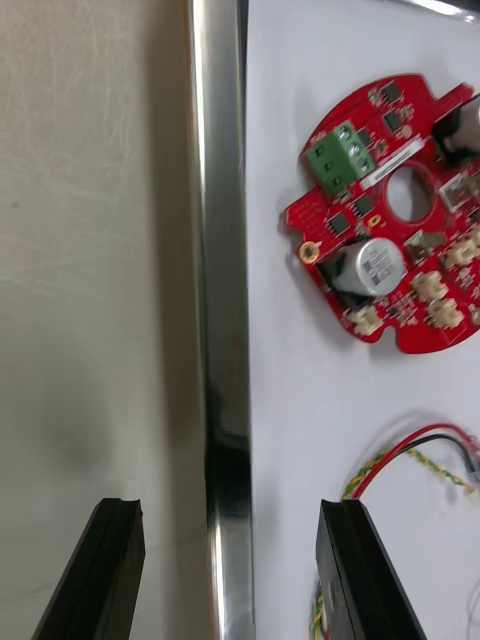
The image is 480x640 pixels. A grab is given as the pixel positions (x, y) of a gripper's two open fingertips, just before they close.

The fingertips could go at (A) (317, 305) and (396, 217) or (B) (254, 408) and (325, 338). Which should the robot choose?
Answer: A

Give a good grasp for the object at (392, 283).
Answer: [[363, 206], [363, 334]]

